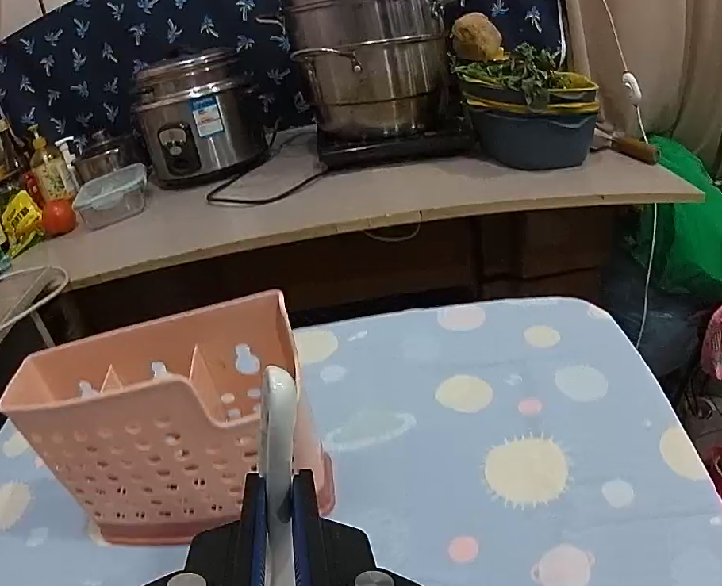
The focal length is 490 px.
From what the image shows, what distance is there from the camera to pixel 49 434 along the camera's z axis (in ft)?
0.798

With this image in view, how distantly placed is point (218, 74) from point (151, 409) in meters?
0.801

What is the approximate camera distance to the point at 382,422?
38.1 cm

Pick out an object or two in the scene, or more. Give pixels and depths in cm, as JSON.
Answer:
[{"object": "glossy white spoon", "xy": [279, 438], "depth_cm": 10.1}, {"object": "dotted tablecloth", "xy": [516, 470], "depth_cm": 31.9}]

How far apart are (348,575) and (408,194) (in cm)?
67.5

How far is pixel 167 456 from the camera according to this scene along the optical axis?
259mm

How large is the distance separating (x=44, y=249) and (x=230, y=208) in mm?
405

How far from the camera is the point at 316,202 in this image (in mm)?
740

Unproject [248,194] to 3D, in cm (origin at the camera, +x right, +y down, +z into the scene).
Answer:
(-18.7, -17.2, 82.1)

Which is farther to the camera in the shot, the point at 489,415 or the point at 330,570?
the point at 489,415

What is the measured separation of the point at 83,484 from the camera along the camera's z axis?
0.890ft

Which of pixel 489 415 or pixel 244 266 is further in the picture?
pixel 244 266

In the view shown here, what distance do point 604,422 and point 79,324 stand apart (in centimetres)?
85.6

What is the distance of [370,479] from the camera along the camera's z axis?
13.11 inches

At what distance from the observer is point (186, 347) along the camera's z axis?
297 millimetres

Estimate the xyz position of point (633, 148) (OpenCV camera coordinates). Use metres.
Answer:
(0.516, -0.284, 0.795)

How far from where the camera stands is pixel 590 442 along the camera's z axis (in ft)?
1.078

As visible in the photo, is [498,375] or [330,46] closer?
[498,375]
